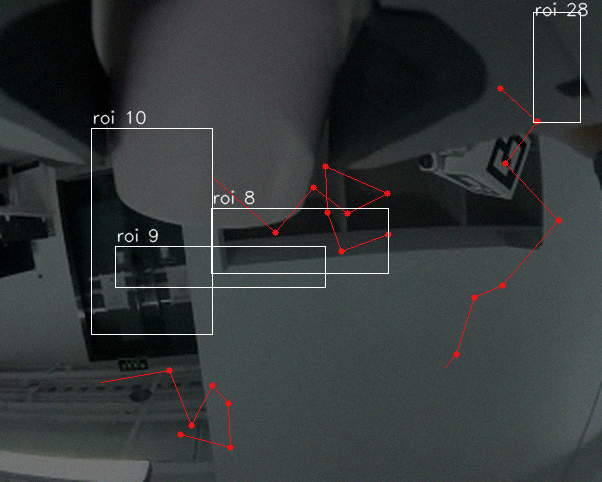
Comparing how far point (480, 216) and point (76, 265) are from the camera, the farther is point (76, 265).
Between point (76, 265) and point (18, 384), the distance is 5.9 feet.
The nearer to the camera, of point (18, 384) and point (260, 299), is point (260, 299).
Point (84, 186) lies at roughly 9.7 feet from the camera.
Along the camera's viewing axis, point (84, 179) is 9.7 feet out.
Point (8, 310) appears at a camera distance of 8.5 feet.
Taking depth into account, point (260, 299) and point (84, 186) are 11.2 feet apart.
